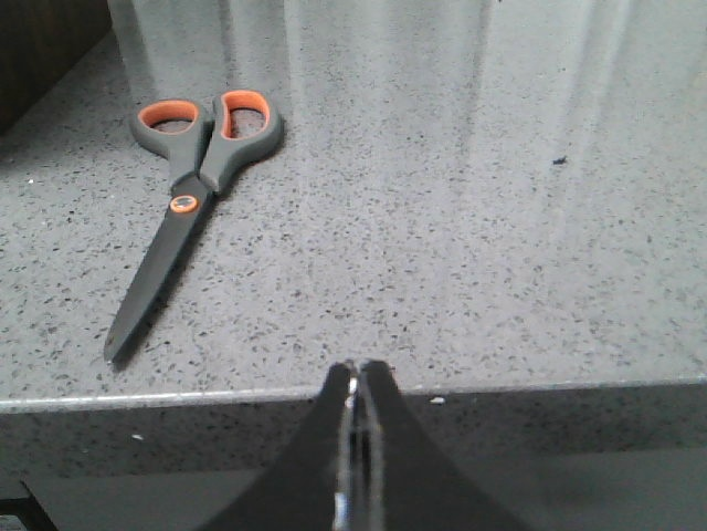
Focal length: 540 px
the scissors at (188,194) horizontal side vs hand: Left.
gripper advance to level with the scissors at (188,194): 133 millimeters.
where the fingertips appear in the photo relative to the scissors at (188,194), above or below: Below.
